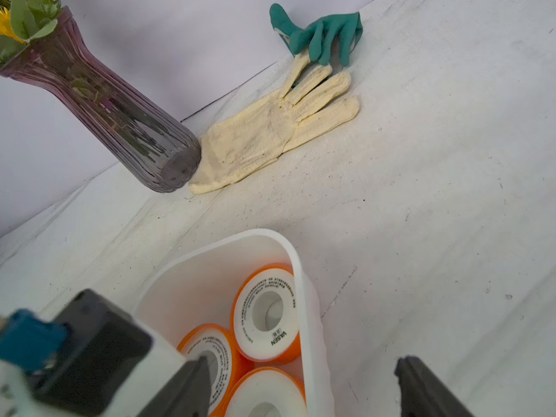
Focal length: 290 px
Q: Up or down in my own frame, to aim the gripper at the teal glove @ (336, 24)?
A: up
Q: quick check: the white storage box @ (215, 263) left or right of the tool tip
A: left
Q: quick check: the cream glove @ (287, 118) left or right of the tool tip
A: left
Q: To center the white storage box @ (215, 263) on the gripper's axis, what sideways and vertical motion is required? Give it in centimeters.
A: 7.6 left, 7.1 down
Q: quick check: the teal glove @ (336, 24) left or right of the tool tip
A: right
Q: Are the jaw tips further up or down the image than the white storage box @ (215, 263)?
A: down
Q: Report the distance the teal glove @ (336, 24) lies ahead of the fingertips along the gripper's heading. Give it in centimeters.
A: 38.1
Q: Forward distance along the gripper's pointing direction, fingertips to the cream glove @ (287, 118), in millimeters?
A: 340
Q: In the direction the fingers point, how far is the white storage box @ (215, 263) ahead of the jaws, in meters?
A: 0.151
